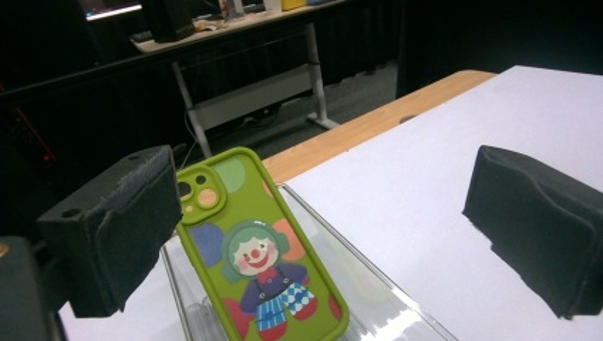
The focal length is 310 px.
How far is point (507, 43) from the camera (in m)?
1.02
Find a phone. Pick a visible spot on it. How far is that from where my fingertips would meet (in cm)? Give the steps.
Where the fingertips would meet: at (328, 176), depth ≈ 11.2 cm
Phone: at (278, 300), depth ≈ 20.0 cm
Ahead = object depth - fingertip depth = 20.0 - 11.2 = 8.8 cm
Right of the fingertips ≈ -2.5 cm
Down from the fingertips ≈ 8.2 cm
Total distance = √(ahead² + right² + down²) = √(8.8² + (-2.5)² + 8.2²) = 12.3 cm
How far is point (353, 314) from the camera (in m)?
0.22
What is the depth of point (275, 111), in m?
2.21
